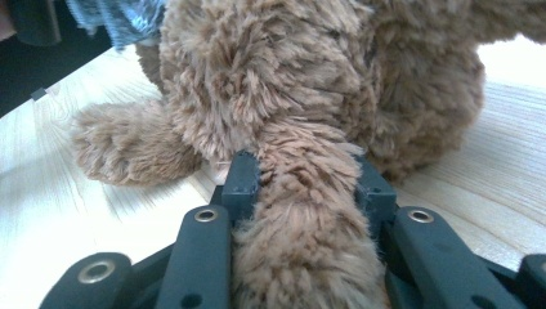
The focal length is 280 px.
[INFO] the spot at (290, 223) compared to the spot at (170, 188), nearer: spot at (290, 223)
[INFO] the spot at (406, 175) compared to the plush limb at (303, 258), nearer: plush limb at (303, 258)
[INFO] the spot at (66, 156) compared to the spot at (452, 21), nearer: spot at (452, 21)
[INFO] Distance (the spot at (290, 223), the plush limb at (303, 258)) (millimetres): 9
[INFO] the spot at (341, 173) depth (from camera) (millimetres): 77
